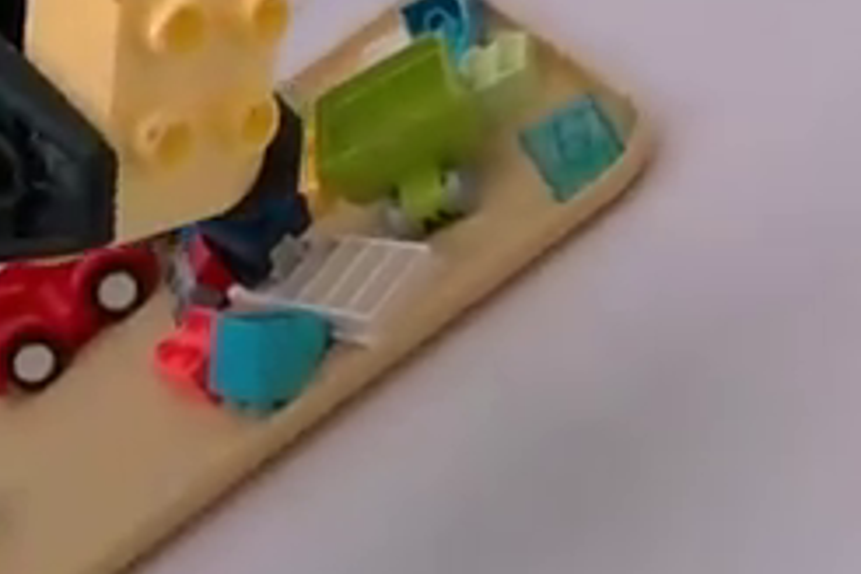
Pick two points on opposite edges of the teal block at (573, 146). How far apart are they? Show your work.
Actual size ≈ 3.4 cm
Edge pixels: (535, 170), (610, 125)
Size in the image = √((610 - 535)² + (170 - 125)²) = 87 px
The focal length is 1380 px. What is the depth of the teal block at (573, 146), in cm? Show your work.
Depth = focal length · actual size / size in the image = 1380 · 3.4 / 87 = 53.9 cm
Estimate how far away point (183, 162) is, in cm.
19.4
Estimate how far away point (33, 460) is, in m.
0.582
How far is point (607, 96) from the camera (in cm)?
54.6
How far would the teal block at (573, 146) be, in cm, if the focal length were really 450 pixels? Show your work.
Depth = focal length · actual size / size in the image = 450 · 3.4 / 87 = 17.6 cm
